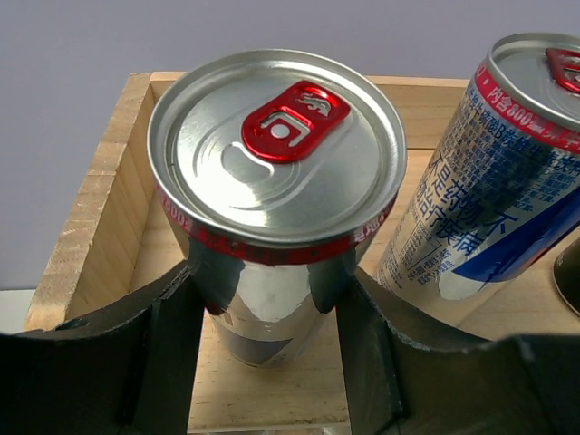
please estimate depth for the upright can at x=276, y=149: About 72 millimeters.
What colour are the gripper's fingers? The gripper's fingers are black.
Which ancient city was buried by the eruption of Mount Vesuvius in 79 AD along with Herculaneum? Pompeii
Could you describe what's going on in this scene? A gripper with two dark fingers is positioned around a drink can inside a light wooden box or tray. Another can with blue and silver printing stands to the right, and a plain greyish surface fills the background.
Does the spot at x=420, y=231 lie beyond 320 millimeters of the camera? No.
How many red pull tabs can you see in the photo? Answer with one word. Two
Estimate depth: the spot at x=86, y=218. About 159 millimeters.
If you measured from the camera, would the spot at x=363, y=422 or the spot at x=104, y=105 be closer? The spot at x=363, y=422.
